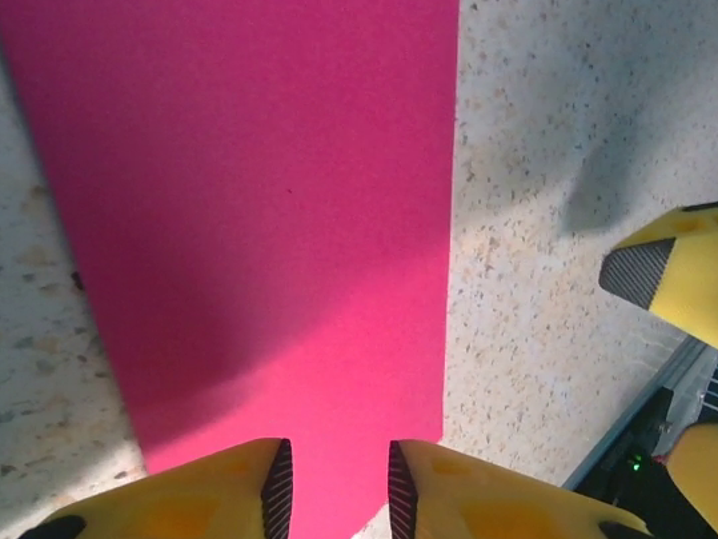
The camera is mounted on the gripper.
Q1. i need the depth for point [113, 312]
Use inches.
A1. 3.3

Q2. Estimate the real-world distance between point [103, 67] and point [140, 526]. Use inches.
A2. 2.4

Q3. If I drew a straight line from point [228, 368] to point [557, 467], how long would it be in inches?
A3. 10.3

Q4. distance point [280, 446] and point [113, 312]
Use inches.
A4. 1.4

